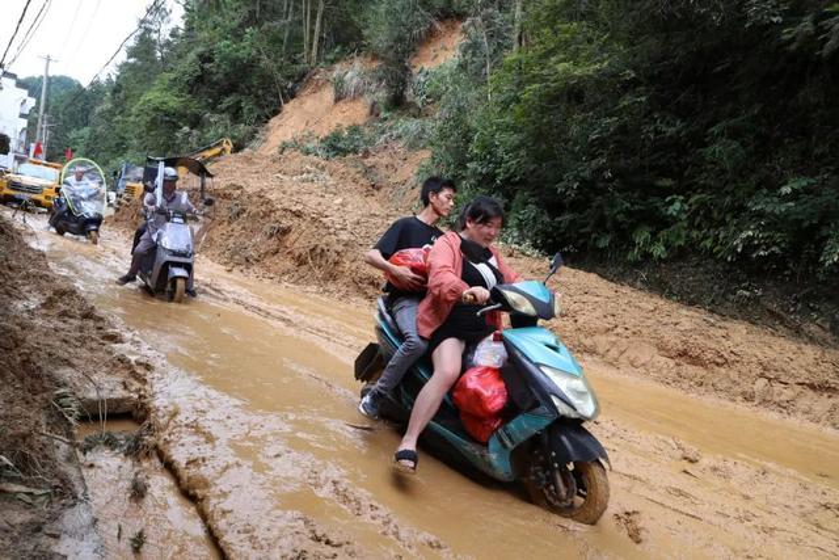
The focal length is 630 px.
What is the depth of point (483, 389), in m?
3.57
